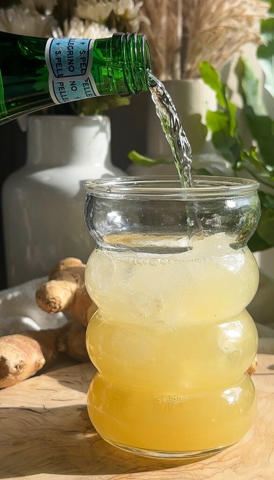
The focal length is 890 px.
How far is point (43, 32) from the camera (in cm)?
57.3
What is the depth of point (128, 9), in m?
0.582
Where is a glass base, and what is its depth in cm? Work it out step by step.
Position in the image: (168, 453)
Edges: (101, 437), (234, 444)
Span in pixels = √((234 − 101)² + (444 − 437)²) = 133 px
Real span ≈ 5.7 cm
Distance = focal length × real span / span in pixels = 890 × 5.7 / 133 = 38.1 cm
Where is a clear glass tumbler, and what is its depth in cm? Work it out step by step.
Position in the image: (171, 313)
Edges: (171, 178), (173, 457)
Span in pixels = √((173 − 171)² + (457 − 178)²) = 279 px
Real span ≈ 12.0 cm
Distance = focal length × real span / span in pixels = 890 × 12.0 / 279 = 38.3 cm
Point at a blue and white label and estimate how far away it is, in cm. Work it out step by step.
Position in the image: (70, 69)
Edges: (66, 38), (74, 100)
Span in pixels = √((74 − 66)² + (100 − 38)²) = 63 px
Real span ≈ 2.8 cm
Distance = focal length × real span / span in pixels = 890 × 2.8 / 63 = 39.6 cm
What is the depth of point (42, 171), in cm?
58.5
